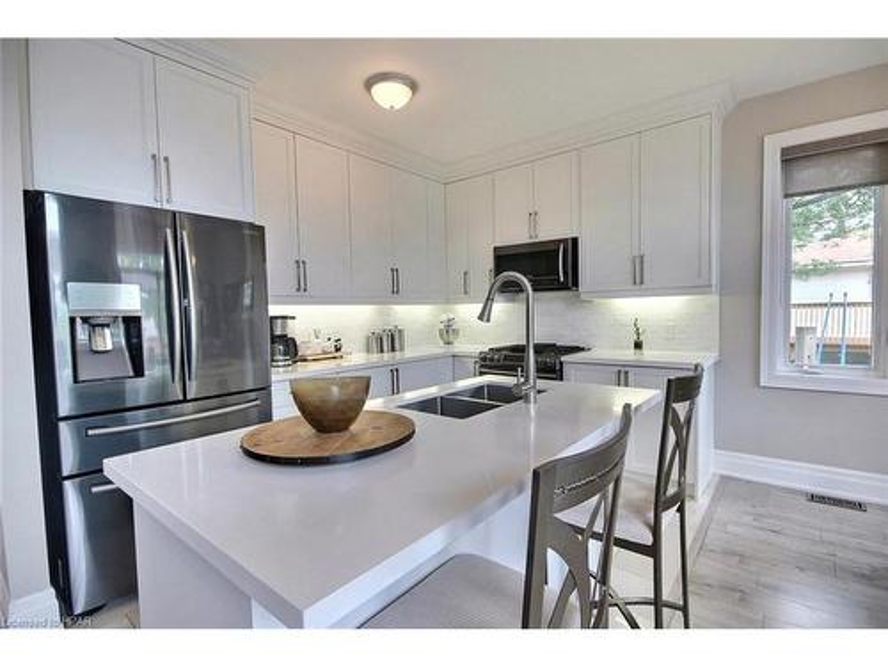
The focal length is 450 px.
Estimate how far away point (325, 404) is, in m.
1.18
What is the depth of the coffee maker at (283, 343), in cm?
302.1
